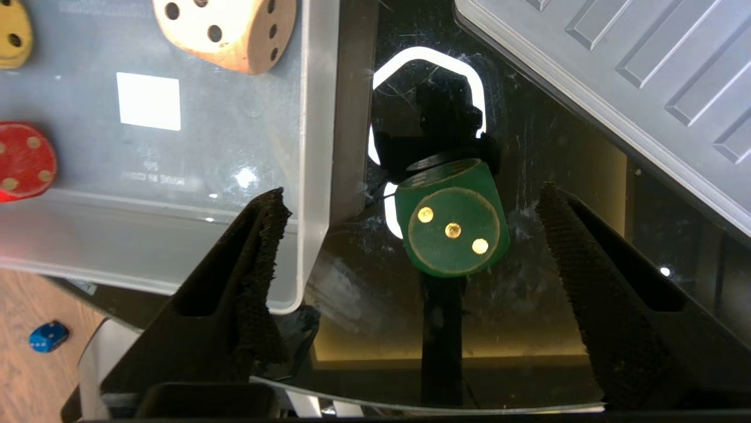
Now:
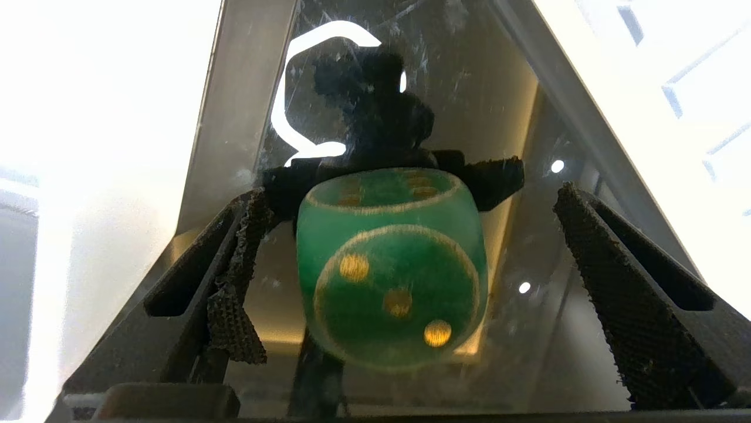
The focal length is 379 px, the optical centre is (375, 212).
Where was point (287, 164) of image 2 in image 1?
[385, 174]
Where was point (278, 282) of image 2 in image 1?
[391, 248]
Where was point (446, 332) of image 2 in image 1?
[485, 245]
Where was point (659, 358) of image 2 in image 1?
on the gripper
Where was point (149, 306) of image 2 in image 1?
on the gripper
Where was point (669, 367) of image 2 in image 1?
on the gripper
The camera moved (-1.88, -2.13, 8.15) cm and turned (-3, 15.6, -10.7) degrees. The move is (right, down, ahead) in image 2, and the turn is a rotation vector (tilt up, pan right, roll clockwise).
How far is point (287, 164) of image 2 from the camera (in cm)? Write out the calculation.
Same point in image 1: (385, 174)
Lens distortion: small
Corrected for the turn = (385, 174) rotated by (3, -15.6, 10.7) degrees = (289, 145)
Parallax in y = 145 - 164 = -19 px
Pixels from centre = 145 - 212 = -67 px
Depth = (focal length * move down - pixels from centre * move ahead) / parallax = (379 * (-2.13) - (-67) * 8.15) / (-19) = (-807.27 - (-546.05)) / (-19) = -261.22 / (-19) = 13.7 cm
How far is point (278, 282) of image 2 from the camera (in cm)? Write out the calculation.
Same point in image 1: (391, 248)
Lens distortion: small
Corrected for the turn = (391, 248) rotated by (3, -15.6, 10.7) degrees = (282, 221)
Parallax in y = 221 - 282 = -61 px
Pixels from centre = 221 - 212 = 9 px
Depth = (focal length * move down - pixels from centre * move ahead) / parallax = (379 * (-2.13) - 9 * 8.15) / (-61) = (-807.27 - 73.35) / (-61) = -880.62 / (-61) = 14.4 cm
